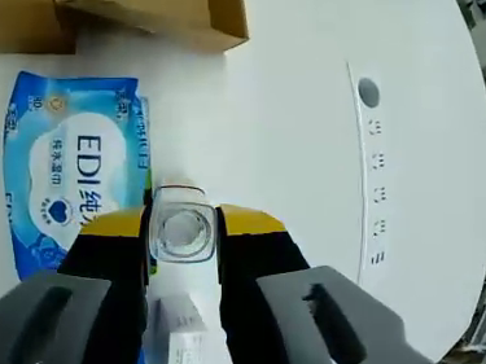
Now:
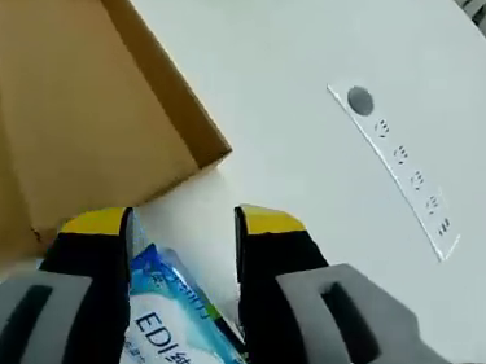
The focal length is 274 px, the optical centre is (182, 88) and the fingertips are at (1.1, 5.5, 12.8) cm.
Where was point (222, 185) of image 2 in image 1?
[221, 70]
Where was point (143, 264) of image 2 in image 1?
[119, 87]
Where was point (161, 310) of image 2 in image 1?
[107, 139]
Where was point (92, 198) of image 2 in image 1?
out of view
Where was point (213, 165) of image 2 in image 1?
[224, 42]
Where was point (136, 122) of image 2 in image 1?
out of view
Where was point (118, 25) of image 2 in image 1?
out of view
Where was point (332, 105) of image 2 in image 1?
[343, 79]
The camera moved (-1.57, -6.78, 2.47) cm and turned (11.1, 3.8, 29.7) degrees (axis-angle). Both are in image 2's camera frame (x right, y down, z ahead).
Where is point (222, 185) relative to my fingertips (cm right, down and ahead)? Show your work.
Same point in image 1: (221, 70)
Lens distortion: too large to triangulate
Estimated depth ≈ 24.2 cm
Right of the camera ≈ 3.7 cm
Down from the camera ≈ 9.0 cm
From the fingertips = (right, down, depth) − fingertips = (3.7, 9.0, 24.2) − (1.1, 5.5, 12.8) = (2.6, 3.5, 11.4) cm
Between the fingers? no
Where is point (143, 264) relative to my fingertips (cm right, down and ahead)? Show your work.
Same point in image 1: (119, 87)
Lens distortion: too large to triangulate
Estimated depth ≈ 17.4 cm
Right of the camera ≈ -3.0 cm
Down from the camera ≈ 13.3 cm
From the fingertips = (right, down, depth) − fingertips = (-3.0, 13.3, 17.4) − (1.1, 5.5, 12.8) = (-4.1, 7.8, 4.6) cm
Between the fingers? no
